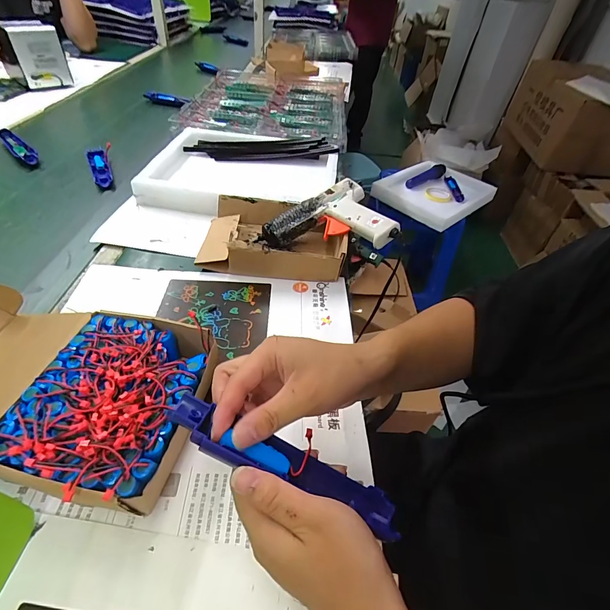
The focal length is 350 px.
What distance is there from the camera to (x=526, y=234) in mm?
1553

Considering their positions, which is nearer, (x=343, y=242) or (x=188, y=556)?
(x=188, y=556)

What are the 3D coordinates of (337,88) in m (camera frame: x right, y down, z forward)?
(0.102, -0.685, 1.098)

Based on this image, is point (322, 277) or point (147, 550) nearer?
point (147, 550)

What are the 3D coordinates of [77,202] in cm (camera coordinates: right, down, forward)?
(-41.1, -18.6, 62.6)

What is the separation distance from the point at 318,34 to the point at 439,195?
1.155 meters

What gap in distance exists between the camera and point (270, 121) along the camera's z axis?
0.873 meters

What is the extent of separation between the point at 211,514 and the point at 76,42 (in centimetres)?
162.8

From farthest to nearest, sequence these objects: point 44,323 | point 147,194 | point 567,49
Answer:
point 567,49 > point 147,194 > point 44,323

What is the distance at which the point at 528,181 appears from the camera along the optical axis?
1.510 metres

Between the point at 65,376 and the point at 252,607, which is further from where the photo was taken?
the point at 65,376

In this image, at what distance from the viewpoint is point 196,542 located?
282mm

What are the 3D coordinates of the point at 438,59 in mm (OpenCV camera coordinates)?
(893, -1637, 2318)

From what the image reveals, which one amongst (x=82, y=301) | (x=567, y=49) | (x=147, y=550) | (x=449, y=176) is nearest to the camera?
(x=147, y=550)

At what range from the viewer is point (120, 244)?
53.9 centimetres

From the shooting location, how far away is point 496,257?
5.595ft

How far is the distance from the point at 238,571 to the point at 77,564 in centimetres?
12.3

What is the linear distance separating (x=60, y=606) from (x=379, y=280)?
977 millimetres

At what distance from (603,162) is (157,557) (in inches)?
71.75

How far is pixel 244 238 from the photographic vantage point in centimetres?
58.4

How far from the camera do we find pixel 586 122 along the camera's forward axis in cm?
126.6

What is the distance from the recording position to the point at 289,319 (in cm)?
49.9

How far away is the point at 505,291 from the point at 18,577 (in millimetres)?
468
